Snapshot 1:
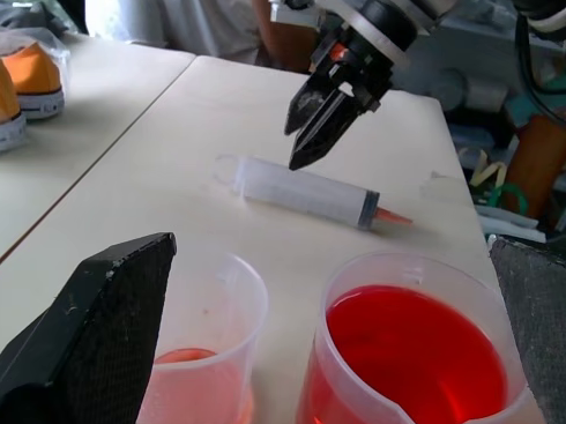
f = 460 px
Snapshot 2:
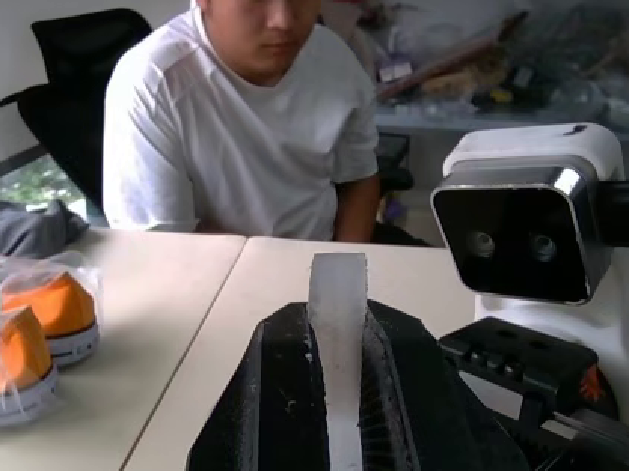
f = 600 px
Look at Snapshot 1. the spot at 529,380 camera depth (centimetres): 8.7
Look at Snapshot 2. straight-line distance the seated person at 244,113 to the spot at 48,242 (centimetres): 37.1
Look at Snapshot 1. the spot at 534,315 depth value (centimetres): 8.1
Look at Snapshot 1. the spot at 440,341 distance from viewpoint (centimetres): 23.4
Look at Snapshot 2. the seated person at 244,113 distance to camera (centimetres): 89.4
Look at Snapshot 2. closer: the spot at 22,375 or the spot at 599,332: spot at 599,332
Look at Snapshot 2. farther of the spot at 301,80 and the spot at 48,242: spot at 301,80
